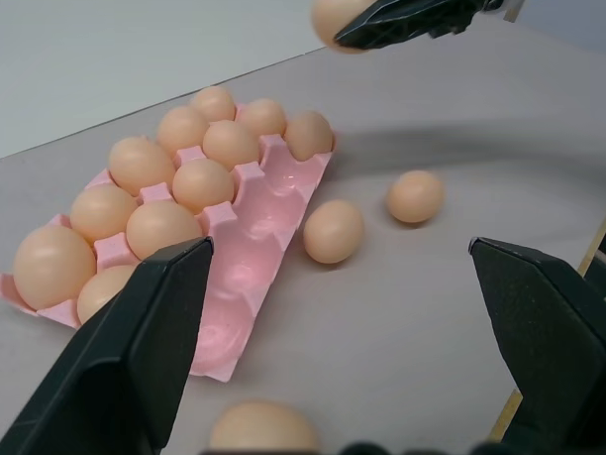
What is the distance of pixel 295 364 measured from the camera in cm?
21.4

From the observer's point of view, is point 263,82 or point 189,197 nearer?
point 189,197

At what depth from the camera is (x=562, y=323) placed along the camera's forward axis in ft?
0.221

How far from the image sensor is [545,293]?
0.239ft

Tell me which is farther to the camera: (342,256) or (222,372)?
(342,256)

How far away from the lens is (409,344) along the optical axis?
0.751 feet

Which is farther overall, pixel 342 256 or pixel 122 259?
pixel 342 256

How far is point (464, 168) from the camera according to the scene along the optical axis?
1.165ft

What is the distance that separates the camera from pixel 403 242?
285 mm

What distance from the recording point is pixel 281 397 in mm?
201

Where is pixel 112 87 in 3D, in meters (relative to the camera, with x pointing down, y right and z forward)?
(-0.139, -0.190, 0.388)

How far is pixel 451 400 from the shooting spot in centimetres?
20.8

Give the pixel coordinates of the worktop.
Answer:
(503, 141)

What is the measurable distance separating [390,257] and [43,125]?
0.311 metres

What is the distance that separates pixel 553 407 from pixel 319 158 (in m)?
0.240

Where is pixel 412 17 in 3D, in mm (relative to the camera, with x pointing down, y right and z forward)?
(-115, 60, 213)

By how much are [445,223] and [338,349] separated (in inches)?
5.53

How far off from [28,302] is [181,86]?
0.906ft
